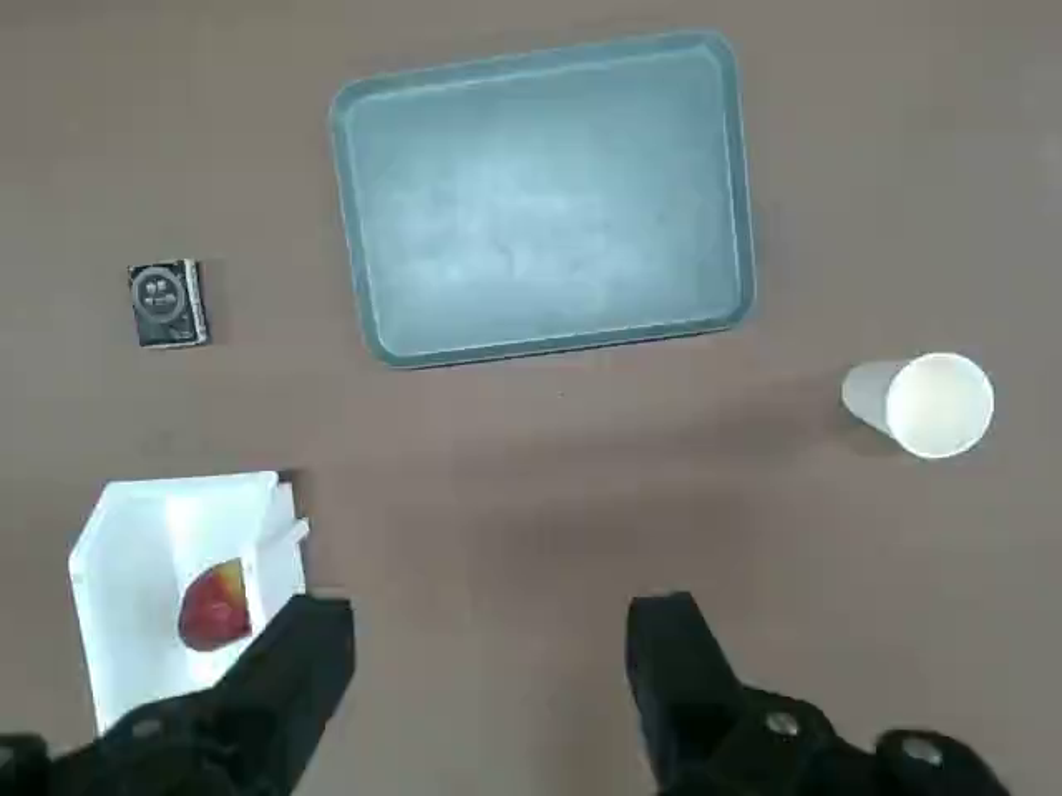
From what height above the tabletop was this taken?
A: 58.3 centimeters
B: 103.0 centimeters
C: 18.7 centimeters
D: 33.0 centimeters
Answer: A
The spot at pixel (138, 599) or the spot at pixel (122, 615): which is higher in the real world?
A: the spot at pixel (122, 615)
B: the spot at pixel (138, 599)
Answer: A
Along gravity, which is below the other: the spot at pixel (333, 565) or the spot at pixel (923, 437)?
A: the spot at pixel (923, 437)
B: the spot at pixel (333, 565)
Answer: B
